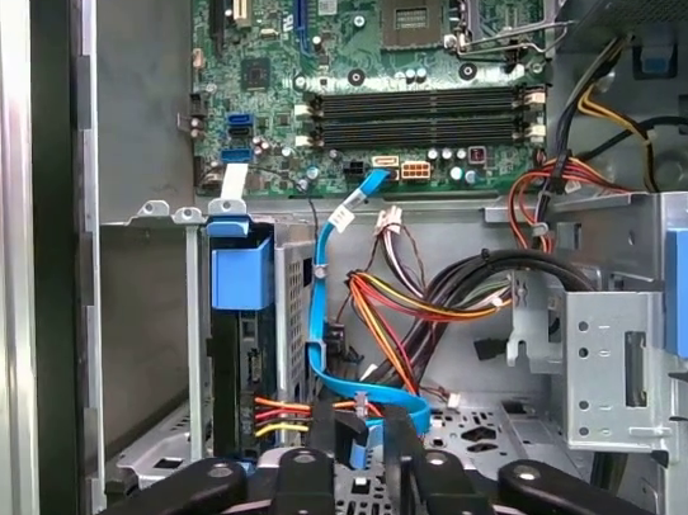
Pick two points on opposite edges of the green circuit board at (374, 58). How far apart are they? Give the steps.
True size ≈ 24.3 cm
Opposite edges: (193, 58), (543, 58)
Size in the image = 543 - 193 = 350 px
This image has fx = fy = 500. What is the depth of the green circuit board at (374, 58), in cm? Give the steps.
Depth = focal length · true size / size in the image = 500 · 24.3 / 350 = 34.7 cm
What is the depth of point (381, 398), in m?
0.24
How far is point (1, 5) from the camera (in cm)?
41.7
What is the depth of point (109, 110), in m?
0.27
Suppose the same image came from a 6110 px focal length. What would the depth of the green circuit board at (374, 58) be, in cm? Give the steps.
Depth = focal length · true size / size in the image = 6110 · 24.3 / 350 = 424.2 cm
